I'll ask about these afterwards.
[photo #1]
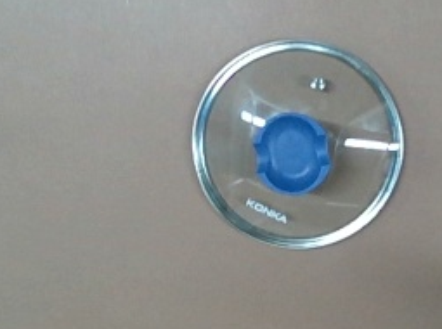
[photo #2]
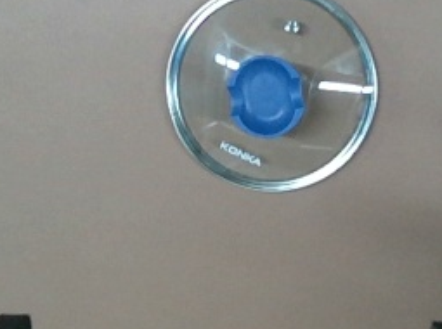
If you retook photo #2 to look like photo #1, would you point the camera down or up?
up
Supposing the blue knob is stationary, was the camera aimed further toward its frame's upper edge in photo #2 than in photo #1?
no
